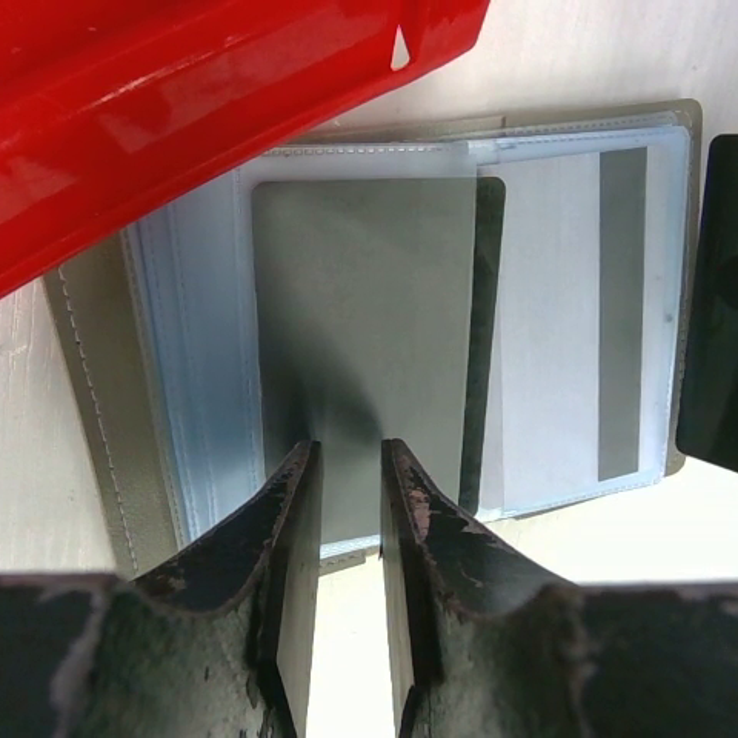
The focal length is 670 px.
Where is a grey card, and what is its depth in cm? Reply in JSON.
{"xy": [363, 242], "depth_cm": 13.6}
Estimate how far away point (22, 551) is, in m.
0.14
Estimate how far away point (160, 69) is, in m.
0.09
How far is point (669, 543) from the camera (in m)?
0.22
